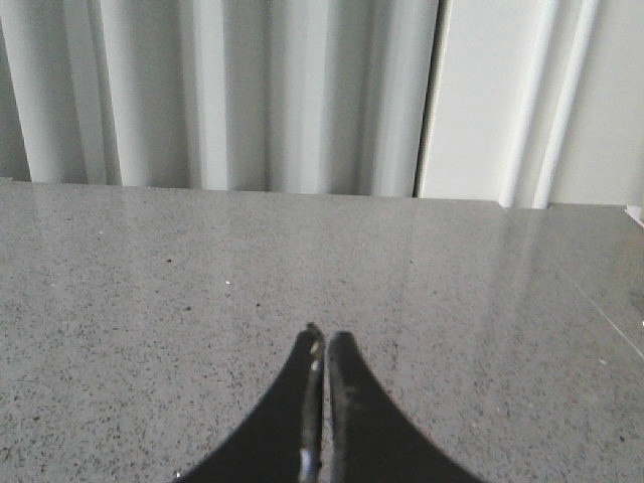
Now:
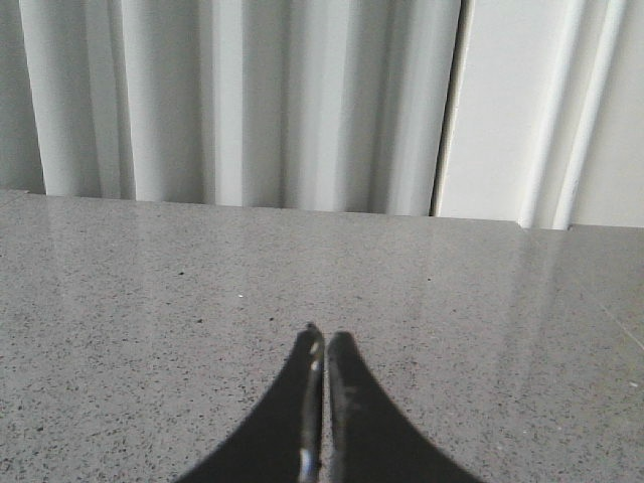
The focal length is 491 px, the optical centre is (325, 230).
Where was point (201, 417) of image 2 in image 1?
[191, 402]
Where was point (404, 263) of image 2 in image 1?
[387, 246]
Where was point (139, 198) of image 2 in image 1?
[124, 183]
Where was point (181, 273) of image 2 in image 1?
[169, 260]
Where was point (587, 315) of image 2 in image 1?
[561, 294]
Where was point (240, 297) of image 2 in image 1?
[228, 283]
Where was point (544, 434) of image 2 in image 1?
[517, 411]
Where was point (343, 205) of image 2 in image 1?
[328, 187]
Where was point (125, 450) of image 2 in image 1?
[119, 436]
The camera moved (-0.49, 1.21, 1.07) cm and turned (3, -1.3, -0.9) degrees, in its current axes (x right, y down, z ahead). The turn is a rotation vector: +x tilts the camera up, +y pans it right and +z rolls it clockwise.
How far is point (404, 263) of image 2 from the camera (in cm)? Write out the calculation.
In image 1: (387, 246)
Lens distortion: small
With the camera's turn undone = (387, 246) rotated by (-3, 1.3, 0.9) degrees = (398, 273)
Disparity in y = 273 - 263 = 10 px
Pixels from centre = 273 - 230 = 43 px
Depth = (focal length * move down - pixels from centre * move ahead) / disparity = (491 * 1.21 - 43 * 1.07) / 10 = (594.11 - 46.01) / 10 = 548.1 / 10 = 54.8 cm
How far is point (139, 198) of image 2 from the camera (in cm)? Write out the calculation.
In image 1: (124, 183)
Lens distortion: small
With the camera's turn undone = (124, 183) rotated by (-3, 1.3, 0.9) degrees = (138, 206)
Disparity in y = 206 - 198 = 8 px, too small to triangulate
Estimated depth ~ 70.0 cm
